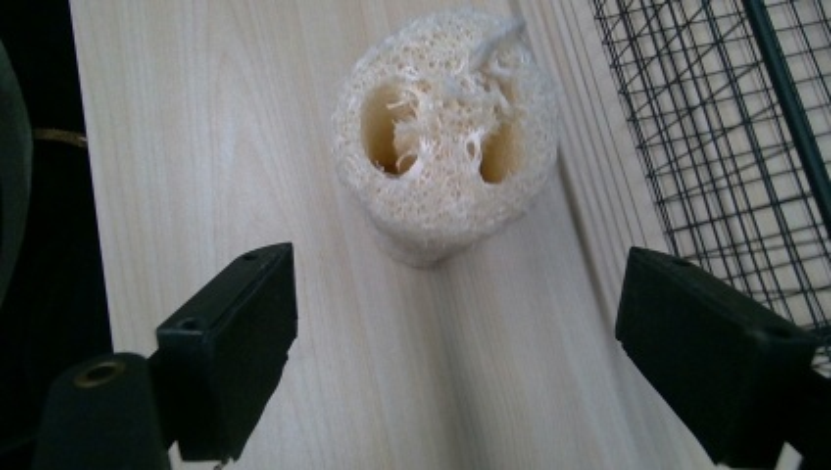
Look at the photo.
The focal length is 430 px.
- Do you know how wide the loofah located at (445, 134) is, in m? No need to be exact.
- It measures about 0.06 m.
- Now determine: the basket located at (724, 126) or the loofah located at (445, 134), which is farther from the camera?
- The basket is the farther one.
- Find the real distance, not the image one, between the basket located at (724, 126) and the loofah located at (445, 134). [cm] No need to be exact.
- Somewhere around 15 cm.
